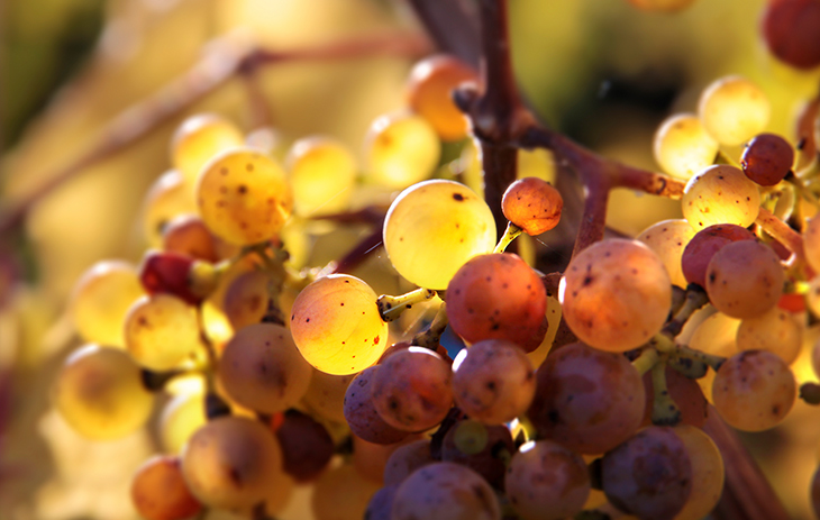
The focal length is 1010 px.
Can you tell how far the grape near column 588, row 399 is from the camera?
124 millimetres

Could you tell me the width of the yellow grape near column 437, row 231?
15 millimetres

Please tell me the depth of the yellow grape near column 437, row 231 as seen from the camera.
133 millimetres

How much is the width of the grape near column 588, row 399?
13 millimetres

